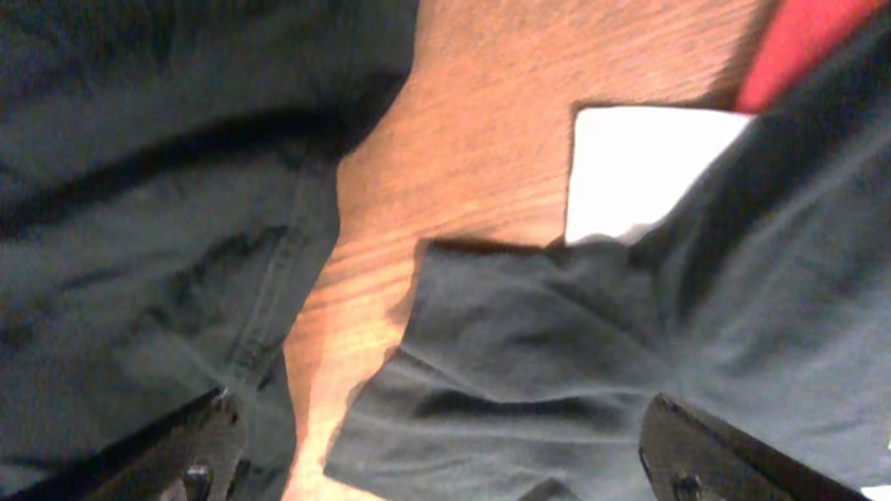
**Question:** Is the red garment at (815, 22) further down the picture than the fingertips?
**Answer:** No.

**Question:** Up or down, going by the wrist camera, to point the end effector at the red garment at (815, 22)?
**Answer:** In the wrist camera frame, the gripper points at the red garment at (815, 22) by going up.

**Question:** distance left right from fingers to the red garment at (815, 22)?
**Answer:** The arm's lateral step to align the jaws with the red garment at (815, 22) is 141 mm to the right.

